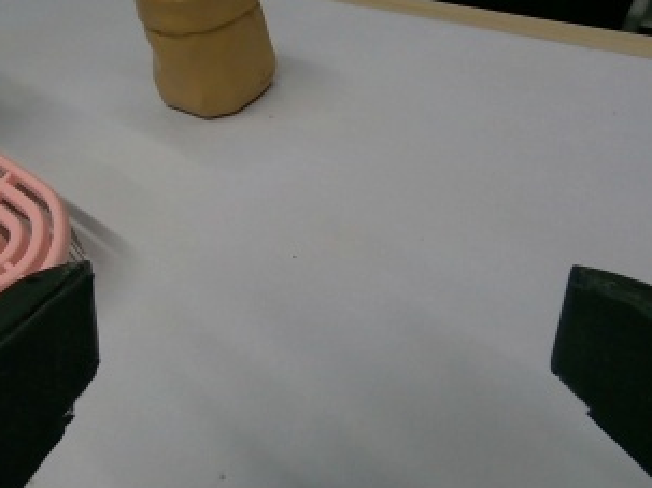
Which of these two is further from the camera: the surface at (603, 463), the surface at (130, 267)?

the surface at (130, 267)

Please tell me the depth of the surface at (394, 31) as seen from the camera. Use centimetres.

approx. 39.0 cm

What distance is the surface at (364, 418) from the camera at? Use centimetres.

approx. 16.6 cm

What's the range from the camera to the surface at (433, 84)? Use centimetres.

approx. 32.7 cm

